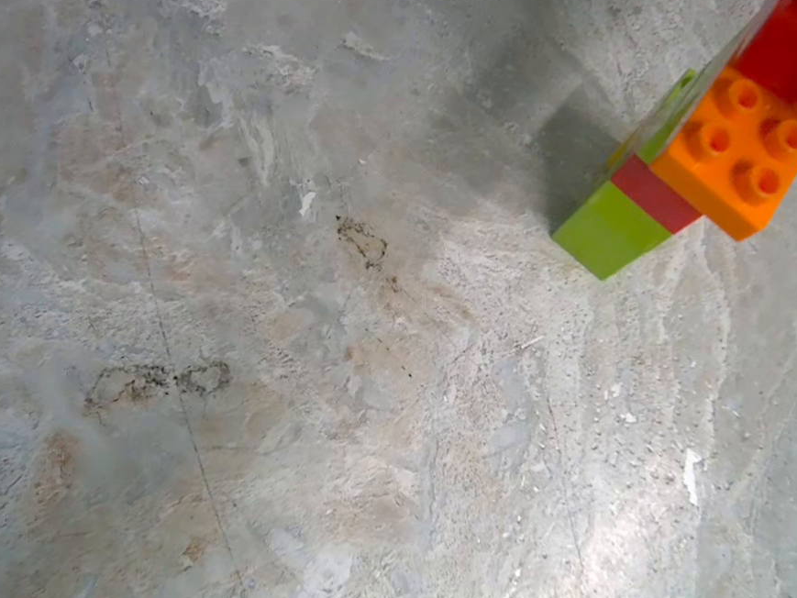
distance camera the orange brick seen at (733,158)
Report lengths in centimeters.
I'd say 16.8 centimeters.
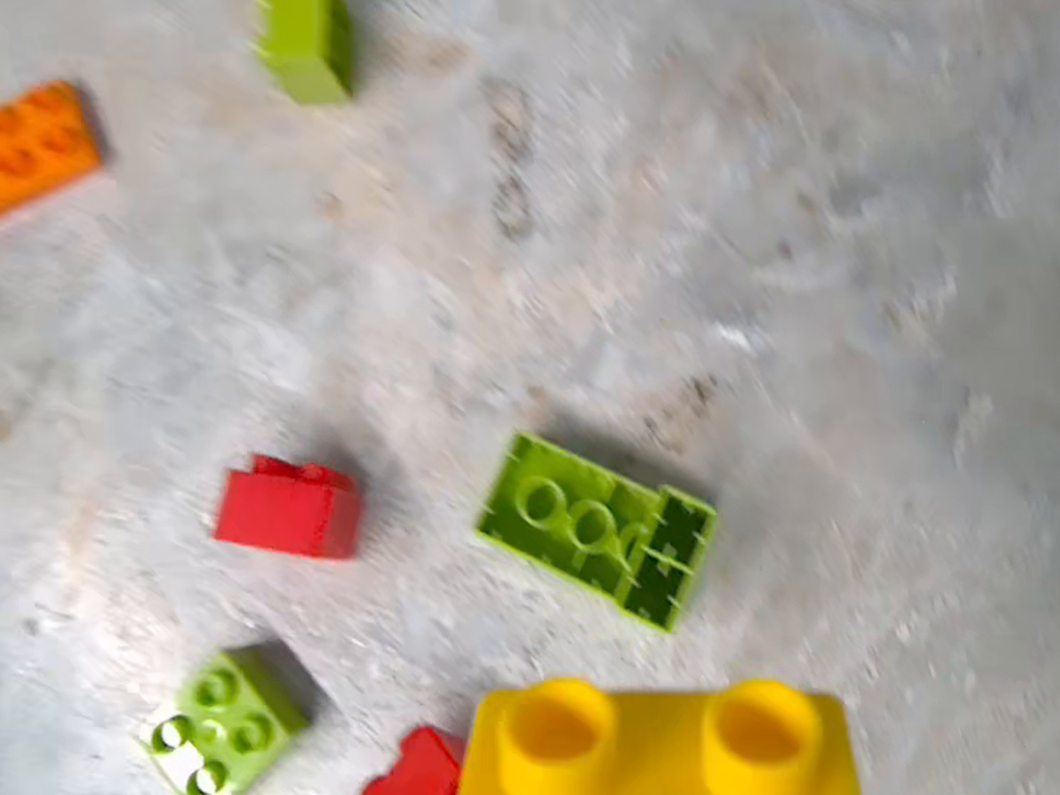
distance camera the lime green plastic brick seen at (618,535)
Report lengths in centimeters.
I'd say 29.6 centimeters.
